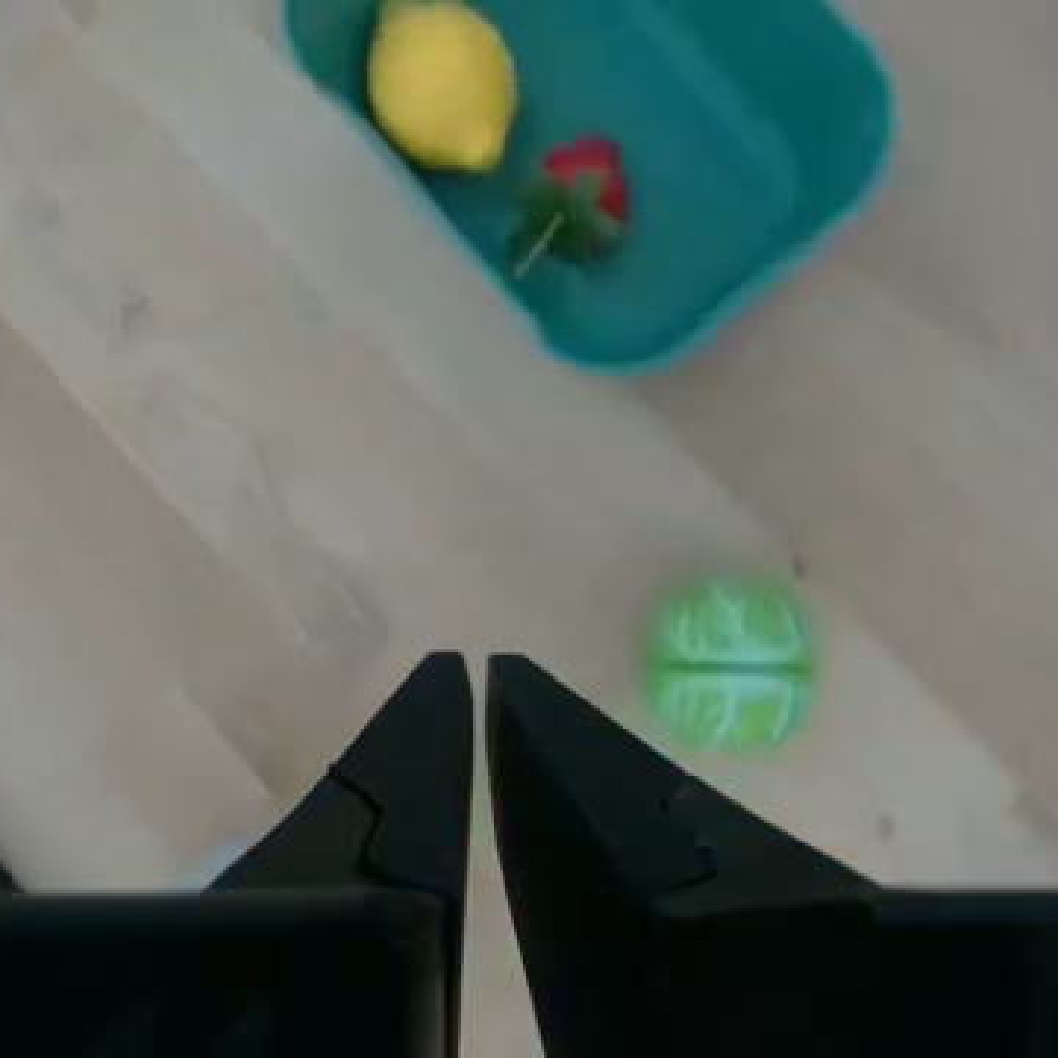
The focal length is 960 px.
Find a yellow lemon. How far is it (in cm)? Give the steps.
Position in the image: (442, 77)
Edges: (371, 86), (515, 86)
Size in the image = 515 − 371 = 144 px
Actual size ≈ 4.2 cm
Distance from the camera = focal length × actual size / size in the image = 960 × 4.2 / 144 = 28.0 cm
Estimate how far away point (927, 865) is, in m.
0.29
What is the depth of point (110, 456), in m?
0.36
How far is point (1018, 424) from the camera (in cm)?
27.3
